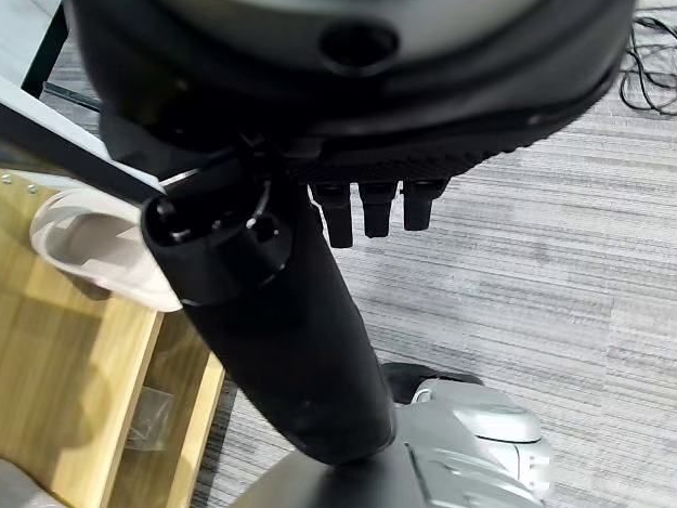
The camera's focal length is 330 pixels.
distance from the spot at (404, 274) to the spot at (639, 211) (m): 0.401
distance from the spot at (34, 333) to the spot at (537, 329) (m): 0.727
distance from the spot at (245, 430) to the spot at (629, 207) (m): 0.772
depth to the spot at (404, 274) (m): 0.596
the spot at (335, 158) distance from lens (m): 0.060
